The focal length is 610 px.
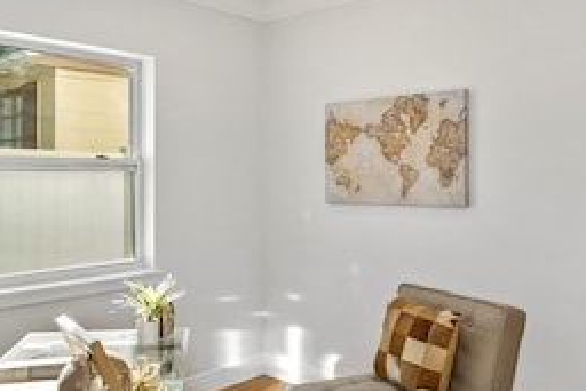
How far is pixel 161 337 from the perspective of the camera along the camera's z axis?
2428mm

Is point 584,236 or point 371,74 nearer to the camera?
point 584,236

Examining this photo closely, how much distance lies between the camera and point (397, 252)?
3.54 metres

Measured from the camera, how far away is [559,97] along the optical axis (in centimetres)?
291

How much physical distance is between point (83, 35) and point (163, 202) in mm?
1037

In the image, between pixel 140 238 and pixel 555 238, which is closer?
pixel 555 238

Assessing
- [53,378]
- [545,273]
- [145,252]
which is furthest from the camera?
[145,252]

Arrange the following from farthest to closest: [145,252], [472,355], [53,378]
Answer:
[145,252], [472,355], [53,378]

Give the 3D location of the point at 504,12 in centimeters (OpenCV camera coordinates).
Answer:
(107, -93, 307)

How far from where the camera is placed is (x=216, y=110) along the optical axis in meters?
3.91

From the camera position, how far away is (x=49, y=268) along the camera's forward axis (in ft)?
10.5

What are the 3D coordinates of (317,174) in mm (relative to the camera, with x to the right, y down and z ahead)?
(151, -141, 3923)

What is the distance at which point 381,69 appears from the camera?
3.58m

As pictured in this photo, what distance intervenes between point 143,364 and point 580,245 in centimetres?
203

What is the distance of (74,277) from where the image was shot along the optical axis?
3.27 m

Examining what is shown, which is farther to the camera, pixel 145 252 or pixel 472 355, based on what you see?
pixel 145 252

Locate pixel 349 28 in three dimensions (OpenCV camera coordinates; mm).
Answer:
(342, -1035, 3724)

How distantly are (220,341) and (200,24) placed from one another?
6.61 feet

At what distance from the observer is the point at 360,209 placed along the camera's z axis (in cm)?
370

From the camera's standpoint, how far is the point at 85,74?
337 centimetres

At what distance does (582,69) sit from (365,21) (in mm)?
1301

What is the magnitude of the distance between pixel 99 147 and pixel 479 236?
7.00 ft

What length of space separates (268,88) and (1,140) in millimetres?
1790
